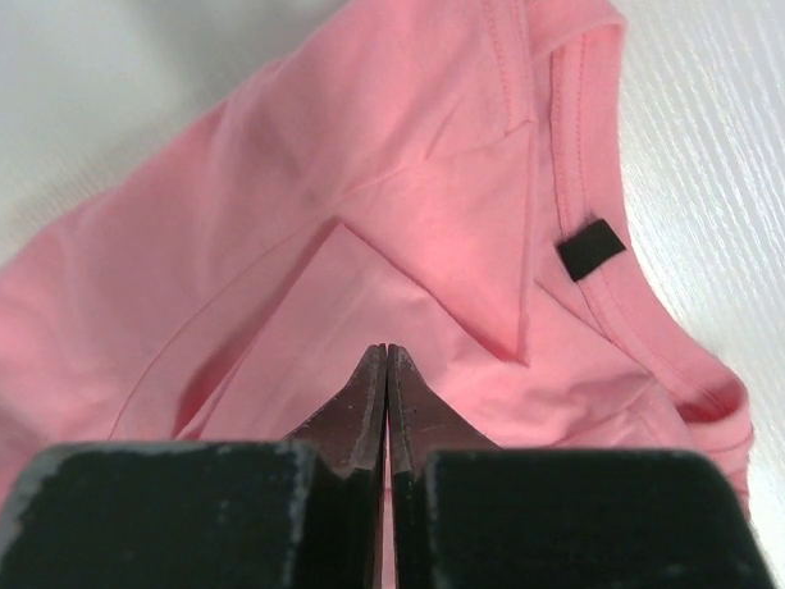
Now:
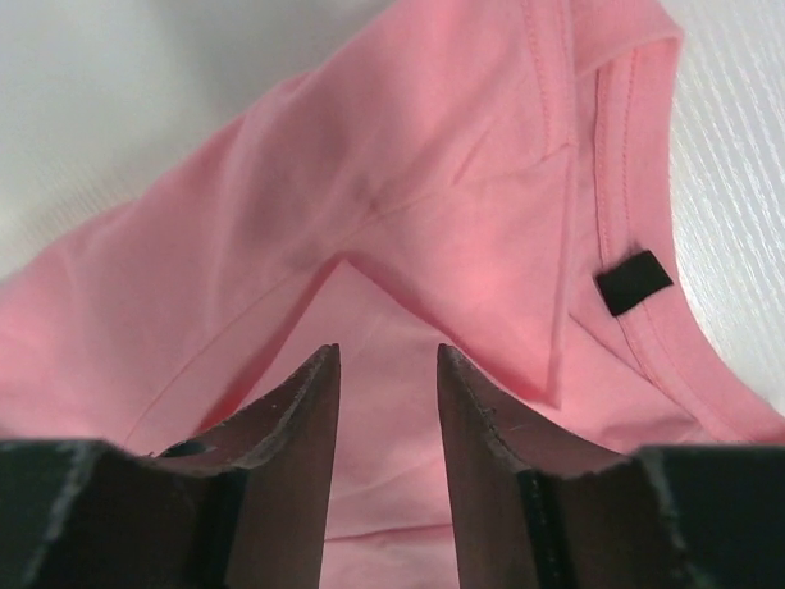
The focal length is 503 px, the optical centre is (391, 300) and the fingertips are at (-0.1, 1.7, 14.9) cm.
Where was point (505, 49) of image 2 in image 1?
[466, 32]
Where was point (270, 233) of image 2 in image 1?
[260, 204]
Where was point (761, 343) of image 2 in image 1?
[708, 302]
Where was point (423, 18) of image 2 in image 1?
[390, 5]
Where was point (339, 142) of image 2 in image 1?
[320, 119]
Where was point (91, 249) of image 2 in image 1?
[83, 229]
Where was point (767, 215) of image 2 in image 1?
[707, 185]
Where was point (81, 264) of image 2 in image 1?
[75, 242]
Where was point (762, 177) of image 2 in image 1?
[701, 150]
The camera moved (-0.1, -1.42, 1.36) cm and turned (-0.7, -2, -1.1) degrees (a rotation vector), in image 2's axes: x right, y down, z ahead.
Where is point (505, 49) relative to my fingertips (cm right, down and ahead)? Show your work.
Same point in image 1: (466, 32)
Lens distortion: small
Without the rotation = (466, 32) rotated by (0.7, 2, 1.1) degrees = (490, 24)
Disparity in y = 24 - 49 = -25 px
Pixels from centre = 24 - 300 = -276 px
Depth = (focal length × move down - pixels from centre × move ahead) / disparity = (503 × (-1.42) - (-276) × 1.36) / (-25) = (-714.26 - (-375.36)) / (-25) = -338.9 / (-25) = 13.6 cm
Right of the camera = (x - centre x) × depth / focal length = (505 - 391) × 13.6 / 503 = 3.1 cm
Down from the camera = (y - centre y) × depth / focal length = (49 - 300) × 13.6 / 503 = -6.8 cm
Offset = (right, down, depth) - fingertips = (3.1, -6.8, 13.6) - (-0.1, 1.7, 14.9) = (3.2, -8.5, -1.3) cm
Is that point where the fingertips would close? no
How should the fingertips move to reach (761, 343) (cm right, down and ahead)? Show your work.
Same point in image 1: (708, 302)
Lens distortion: small
Without the rotation = (708, 302) rotated by (0.7, 2, 1.1) degrees = (733, 302)
Disparity in y = 302 - 343 = -41 px
Pixels from centre = 302 - 300 = 2 px
Depth = (focal length × move down - pixels from centre × move ahead) / disparity = (503 × (-1.42) - 2 × 1.36) / (-41) = (-714.26 - 2.72) / (-41) = -716.98 / (-41) = 17.5 cm
Right of the camera ≈ 13.1 cm
Down from the camera ≈ 1.5 cm
Offset = (right, down, depth) - fingertips = (13.1, 1.5, 17.5) - (-0.1, 1.7, 14.9) = (13.2, -0.2, 2.6) cm
Is that point where the fingertips would close? no
